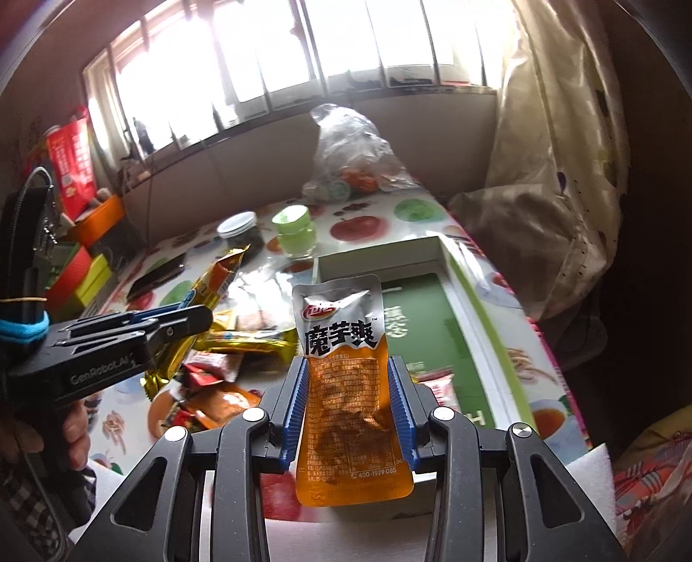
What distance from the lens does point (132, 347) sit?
91 mm

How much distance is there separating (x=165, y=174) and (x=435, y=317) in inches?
29.38

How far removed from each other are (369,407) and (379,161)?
42.6 cm

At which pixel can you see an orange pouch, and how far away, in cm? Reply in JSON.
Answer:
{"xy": [349, 398], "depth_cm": 11.2}

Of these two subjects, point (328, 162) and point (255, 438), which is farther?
point (328, 162)

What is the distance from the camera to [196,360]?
0.241 metres

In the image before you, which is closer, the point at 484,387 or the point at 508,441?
the point at 508,441

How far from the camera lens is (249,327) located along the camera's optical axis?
0.968ft

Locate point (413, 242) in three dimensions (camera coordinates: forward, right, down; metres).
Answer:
(0.293, 0.077, -0.059)

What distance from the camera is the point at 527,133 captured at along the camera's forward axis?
43.9cm

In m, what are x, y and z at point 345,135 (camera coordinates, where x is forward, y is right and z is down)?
(0.424, 0.001, -0.289)

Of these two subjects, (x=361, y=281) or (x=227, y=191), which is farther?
(x=227, y=191)

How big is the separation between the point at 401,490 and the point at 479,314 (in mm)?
165

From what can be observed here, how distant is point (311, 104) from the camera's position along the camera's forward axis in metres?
0.502

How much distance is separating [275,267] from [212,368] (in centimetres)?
18.8

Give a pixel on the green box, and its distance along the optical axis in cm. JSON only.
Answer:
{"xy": [437, 329], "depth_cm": 23.5}

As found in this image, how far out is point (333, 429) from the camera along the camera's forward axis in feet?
0.342

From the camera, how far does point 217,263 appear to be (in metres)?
0.178

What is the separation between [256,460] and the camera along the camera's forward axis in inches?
2.52
